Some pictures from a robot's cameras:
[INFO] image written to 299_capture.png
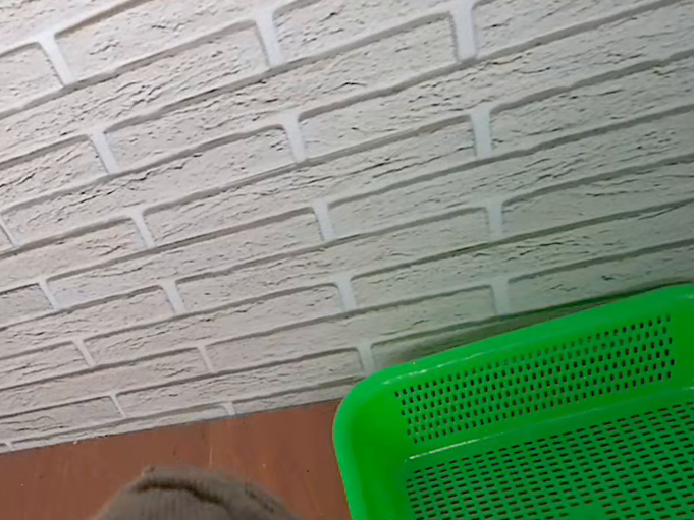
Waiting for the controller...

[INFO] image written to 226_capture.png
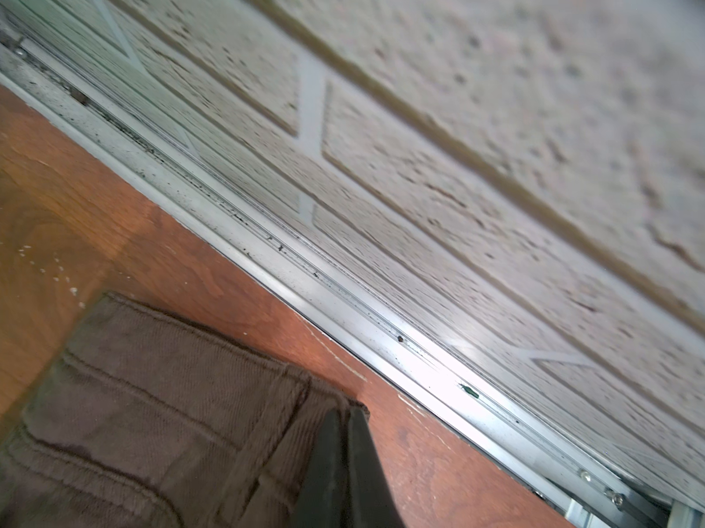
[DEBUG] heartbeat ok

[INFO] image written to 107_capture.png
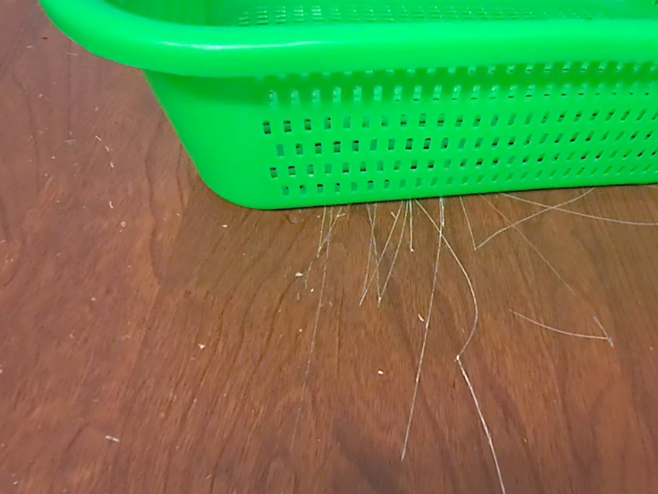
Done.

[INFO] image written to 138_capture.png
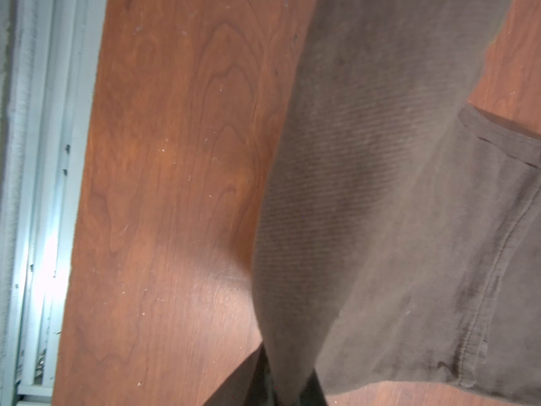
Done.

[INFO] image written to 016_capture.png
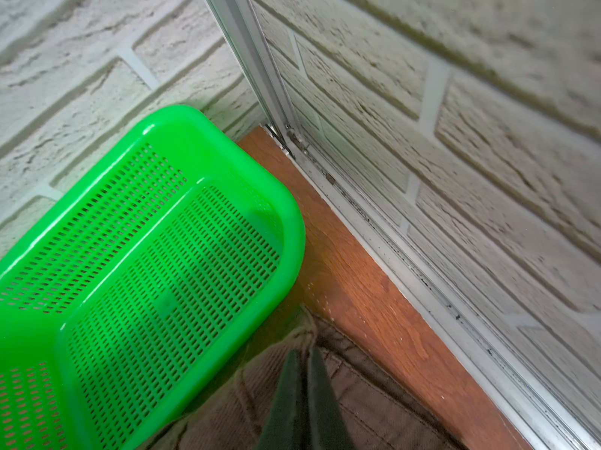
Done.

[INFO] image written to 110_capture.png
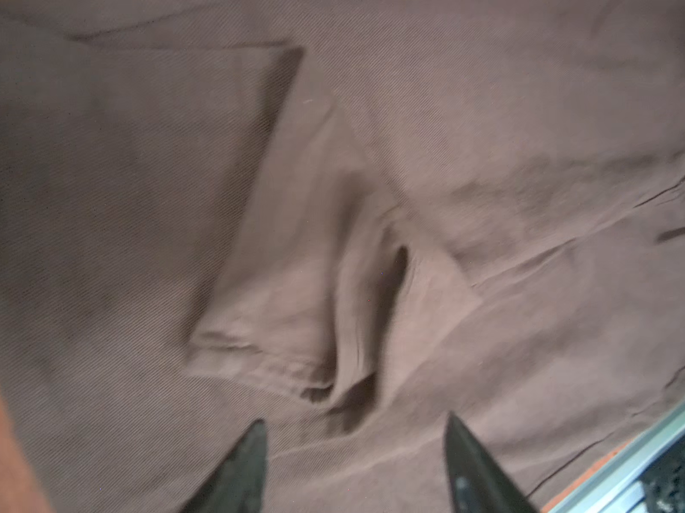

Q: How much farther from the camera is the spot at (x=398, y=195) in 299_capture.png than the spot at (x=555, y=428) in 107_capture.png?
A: 19.4 in
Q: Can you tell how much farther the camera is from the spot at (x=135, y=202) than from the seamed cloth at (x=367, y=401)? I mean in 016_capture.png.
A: approx. 4.1 in
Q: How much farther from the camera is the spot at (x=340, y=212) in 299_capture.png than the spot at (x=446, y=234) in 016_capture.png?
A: 18.2 in
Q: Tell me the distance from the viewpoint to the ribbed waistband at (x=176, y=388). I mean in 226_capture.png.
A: approx. 7.2 in
